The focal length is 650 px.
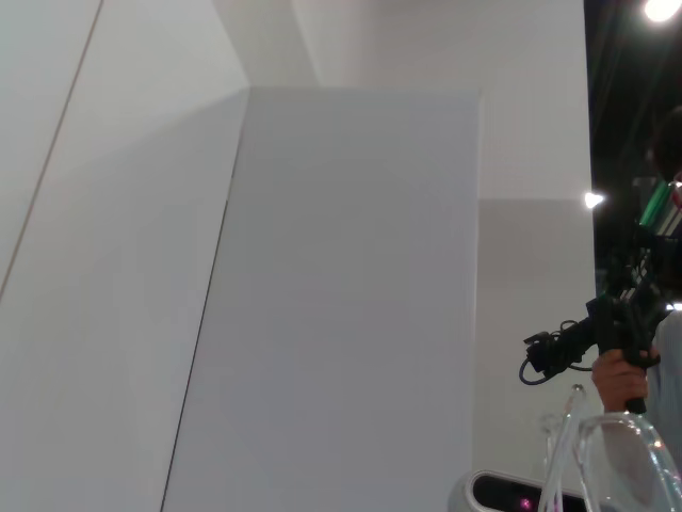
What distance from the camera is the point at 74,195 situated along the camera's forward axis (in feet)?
2.089

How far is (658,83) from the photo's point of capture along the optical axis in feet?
13.406

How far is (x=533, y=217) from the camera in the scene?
211.0 centimetres

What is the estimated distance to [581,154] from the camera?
2187mm

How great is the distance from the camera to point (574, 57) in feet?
7.643

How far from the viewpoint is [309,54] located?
1.583 m

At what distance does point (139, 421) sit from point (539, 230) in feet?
5.268

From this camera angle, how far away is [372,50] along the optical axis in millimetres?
2360

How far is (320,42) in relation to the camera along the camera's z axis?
1.678 m

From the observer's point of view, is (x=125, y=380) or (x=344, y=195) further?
(x=344, y=195)

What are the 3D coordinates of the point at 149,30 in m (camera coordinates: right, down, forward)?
(-0.215, -0.267, 0.765)

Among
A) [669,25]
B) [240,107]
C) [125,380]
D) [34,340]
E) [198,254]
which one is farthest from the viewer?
[669,25]

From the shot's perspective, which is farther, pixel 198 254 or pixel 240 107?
pixel 240 107

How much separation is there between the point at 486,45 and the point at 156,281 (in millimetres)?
1905

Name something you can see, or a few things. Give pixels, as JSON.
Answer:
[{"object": "clear glasses", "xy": [613, 464]}]

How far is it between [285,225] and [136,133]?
0.307 m

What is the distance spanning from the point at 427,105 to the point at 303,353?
45.7 centimetres

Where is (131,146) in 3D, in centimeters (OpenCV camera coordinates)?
(-22.8, -12.7, 73.7)
